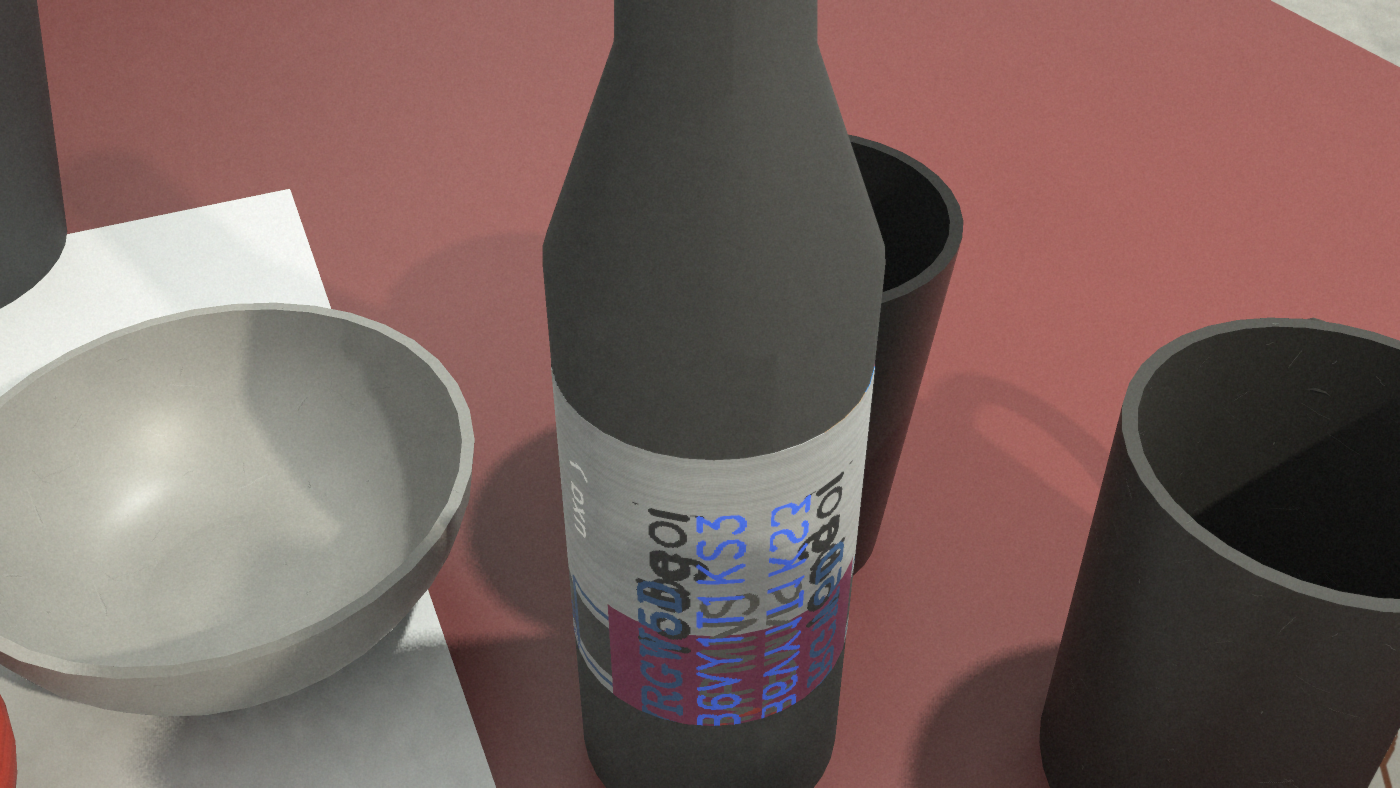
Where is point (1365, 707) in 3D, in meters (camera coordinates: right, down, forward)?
(0.118, 0.056, 0.256)

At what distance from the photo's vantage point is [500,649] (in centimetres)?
35.9

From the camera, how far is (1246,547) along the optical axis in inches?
13.30

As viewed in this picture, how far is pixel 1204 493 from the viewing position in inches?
12.89

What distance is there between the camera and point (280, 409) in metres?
0.396

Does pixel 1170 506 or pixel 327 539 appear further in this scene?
pixel 327 539

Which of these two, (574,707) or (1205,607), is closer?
(1205,607)

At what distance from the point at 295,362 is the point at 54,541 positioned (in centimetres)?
7.6

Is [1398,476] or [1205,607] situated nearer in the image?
[1205,607]

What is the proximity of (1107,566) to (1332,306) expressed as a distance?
0.229 meters

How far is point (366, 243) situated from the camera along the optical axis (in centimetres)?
49.1

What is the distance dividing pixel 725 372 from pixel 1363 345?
0.146 metres

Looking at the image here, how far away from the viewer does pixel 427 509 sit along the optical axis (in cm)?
36.9

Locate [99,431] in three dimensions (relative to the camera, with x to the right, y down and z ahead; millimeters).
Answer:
(-159, 10, 380)

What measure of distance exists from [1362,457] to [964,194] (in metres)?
0.227

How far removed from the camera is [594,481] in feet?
0.855

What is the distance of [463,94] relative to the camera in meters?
0.567
